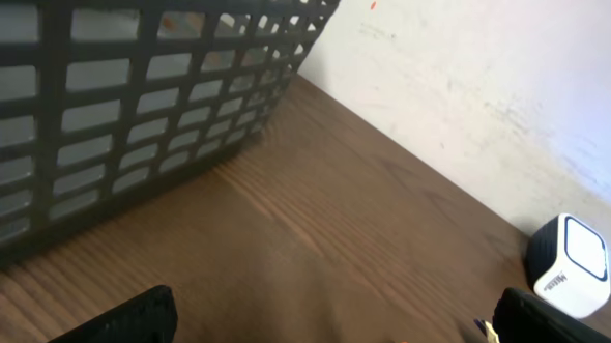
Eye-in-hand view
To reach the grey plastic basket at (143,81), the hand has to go left.
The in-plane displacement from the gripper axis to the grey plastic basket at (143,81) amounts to 92 mm to the left and 47 mm up.
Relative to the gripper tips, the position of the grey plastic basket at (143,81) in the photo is higher.
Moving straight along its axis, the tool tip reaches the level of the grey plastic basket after 97 mm.
